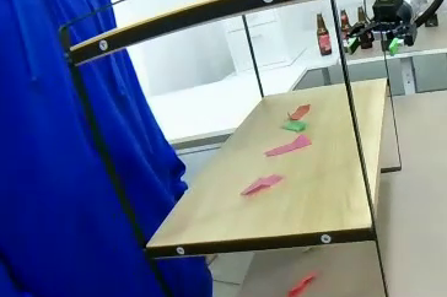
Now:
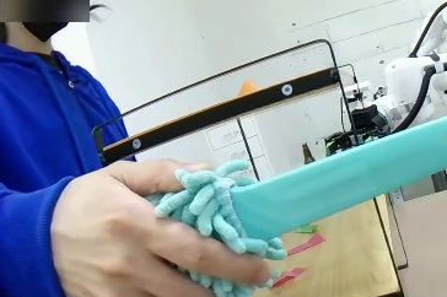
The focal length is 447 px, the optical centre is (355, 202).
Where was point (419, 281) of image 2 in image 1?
[409, 187]
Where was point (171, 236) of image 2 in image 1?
moved
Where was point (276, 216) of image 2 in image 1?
moved
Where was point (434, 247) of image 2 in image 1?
[431, 152]
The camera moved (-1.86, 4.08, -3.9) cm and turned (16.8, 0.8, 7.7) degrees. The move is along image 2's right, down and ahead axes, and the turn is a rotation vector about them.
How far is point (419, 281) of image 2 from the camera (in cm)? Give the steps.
Same point in image 1: (409, 187)
Lens distortion: small
Corrected for the turn = (409, 187) rotated by (-16.8, -0.8, -7.7) degrees = (411, 313)
Disparity in y = 313 - 281 = 32 px
Pixels from centre = 313 - 202 = 111 px
Depth = (focal length * move down - pixels from centre * move ahead) / disparity = (447 * 4.08 - 111 * (-3.9)) / 32 = (1823.76 - (-432.9)) / 32 = 2256.66 / 32 = 70.5 cm
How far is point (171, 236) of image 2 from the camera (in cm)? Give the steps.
Same point in image 1: it moved, so can't triangulate
Depth by eye ~ 20.5 cm
